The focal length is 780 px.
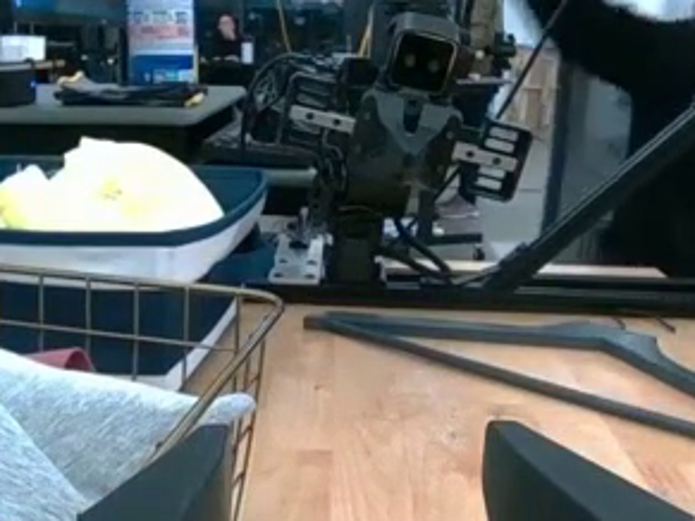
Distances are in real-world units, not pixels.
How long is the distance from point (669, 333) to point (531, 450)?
26.72 inches

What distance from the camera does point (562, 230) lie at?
747 millimetres

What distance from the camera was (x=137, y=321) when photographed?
1.488ft

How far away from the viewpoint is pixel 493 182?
1.969 feet

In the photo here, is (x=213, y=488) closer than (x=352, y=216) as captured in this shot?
Yes

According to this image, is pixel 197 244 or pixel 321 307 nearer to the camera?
pixel 197 244

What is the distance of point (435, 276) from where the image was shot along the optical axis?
0.77m

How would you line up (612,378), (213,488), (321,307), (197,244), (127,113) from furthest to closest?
(127,113), (321,307), (612,378), (197,244), (213,488)

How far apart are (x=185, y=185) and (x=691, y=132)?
0.45 metres

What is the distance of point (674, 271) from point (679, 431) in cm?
37.1

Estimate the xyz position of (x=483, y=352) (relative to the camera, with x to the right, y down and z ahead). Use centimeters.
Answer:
(11.1, 7.7, 65.0)

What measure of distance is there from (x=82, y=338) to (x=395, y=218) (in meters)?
0.37

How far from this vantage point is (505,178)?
23.62 inches

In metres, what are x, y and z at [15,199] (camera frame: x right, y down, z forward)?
(-0.219, -0.040, 0.496)

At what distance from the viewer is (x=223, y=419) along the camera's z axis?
11.74 inches

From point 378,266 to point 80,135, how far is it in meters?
0.49

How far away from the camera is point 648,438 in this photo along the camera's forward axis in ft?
1.71

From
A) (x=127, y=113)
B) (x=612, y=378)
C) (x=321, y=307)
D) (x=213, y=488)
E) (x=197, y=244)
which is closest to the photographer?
(x=213, y=488)

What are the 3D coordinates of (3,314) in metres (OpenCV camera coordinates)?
(-0.215, 0.033, 0.465)

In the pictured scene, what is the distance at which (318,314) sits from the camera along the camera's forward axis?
70.1 centimetres

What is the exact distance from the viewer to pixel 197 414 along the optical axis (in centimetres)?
26.8

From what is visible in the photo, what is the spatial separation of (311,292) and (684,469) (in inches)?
14.78

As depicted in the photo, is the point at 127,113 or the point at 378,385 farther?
the point at 127,113
